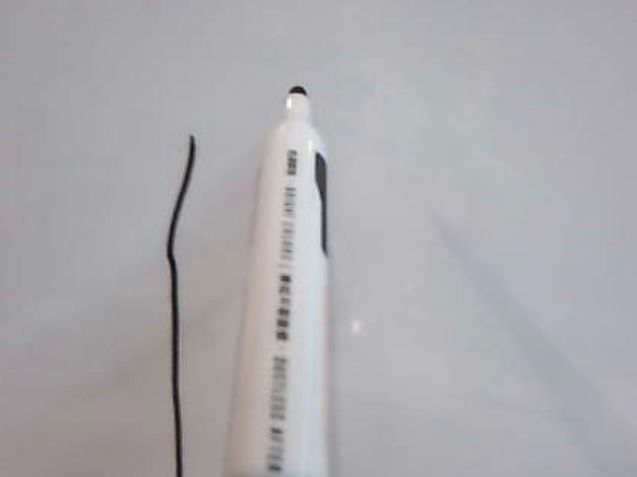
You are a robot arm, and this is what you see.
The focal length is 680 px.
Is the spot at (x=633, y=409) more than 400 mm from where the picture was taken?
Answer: No.
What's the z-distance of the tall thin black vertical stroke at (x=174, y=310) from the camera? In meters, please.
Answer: 0.223 m.
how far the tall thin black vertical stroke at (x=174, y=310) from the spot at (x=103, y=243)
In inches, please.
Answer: 1.3 in.
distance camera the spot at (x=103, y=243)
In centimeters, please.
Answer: 22.6 cm.
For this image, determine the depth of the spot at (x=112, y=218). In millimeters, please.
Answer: 222 mm.
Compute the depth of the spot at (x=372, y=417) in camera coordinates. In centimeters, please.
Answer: 20.5 cm.
